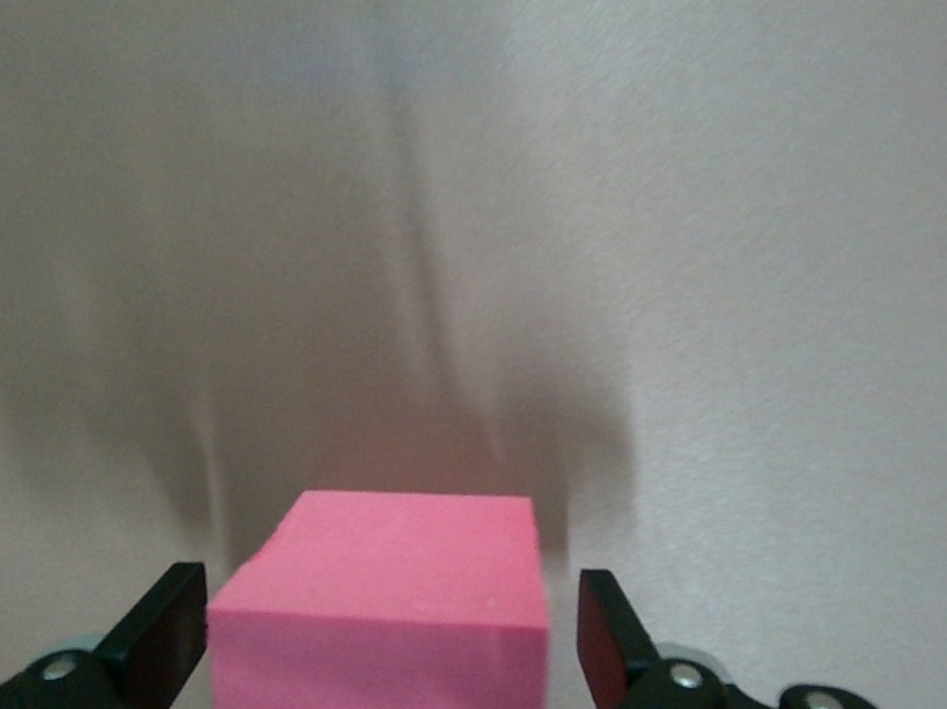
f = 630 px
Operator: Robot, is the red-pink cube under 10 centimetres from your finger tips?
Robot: Yep
